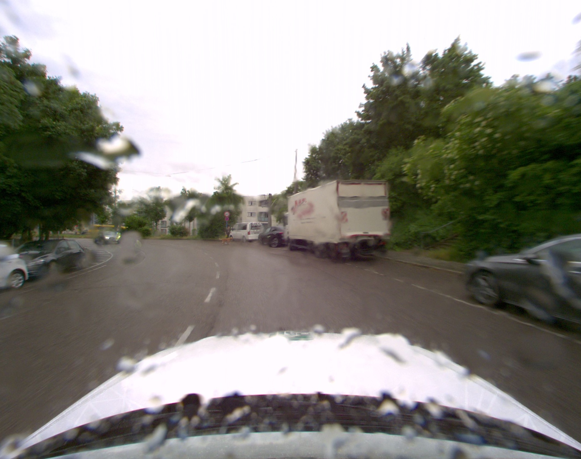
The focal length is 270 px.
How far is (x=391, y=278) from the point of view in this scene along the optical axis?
7.67 meters

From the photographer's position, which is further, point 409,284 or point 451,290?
point 409,284

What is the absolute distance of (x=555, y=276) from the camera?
3.86 meters

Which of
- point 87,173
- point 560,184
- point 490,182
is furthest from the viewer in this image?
point 87,173

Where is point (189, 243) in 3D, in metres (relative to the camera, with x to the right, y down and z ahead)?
(-10.70, 1.50, 28.25)

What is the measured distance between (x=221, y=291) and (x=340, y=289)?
2980 millimetres

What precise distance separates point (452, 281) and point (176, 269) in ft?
33.1

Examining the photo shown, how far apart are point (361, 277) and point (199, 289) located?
4.70m

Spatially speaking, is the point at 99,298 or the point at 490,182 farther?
the point at 490,182

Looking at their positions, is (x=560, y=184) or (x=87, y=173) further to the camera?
(x=87, y=173)

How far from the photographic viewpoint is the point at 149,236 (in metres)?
42.4

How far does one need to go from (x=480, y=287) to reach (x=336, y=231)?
20.4 feet

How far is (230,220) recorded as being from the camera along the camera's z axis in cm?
3109

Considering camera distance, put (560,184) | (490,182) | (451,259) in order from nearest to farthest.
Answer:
1. (560,184)
2. (490,182)
3. (451,259)

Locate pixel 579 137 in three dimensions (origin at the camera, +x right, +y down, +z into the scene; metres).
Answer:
(7.61, -2.40, 7.18)

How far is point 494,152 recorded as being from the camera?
957 centimetres

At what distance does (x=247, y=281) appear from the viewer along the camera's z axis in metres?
7.87

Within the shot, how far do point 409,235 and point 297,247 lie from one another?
6.45 meters

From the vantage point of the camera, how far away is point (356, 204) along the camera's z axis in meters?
11.2

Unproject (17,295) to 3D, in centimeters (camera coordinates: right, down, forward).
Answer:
(-744, 177, 720)

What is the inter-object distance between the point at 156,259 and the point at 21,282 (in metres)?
7.40

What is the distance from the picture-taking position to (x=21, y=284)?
322 inches

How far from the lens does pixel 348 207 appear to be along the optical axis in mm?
11065
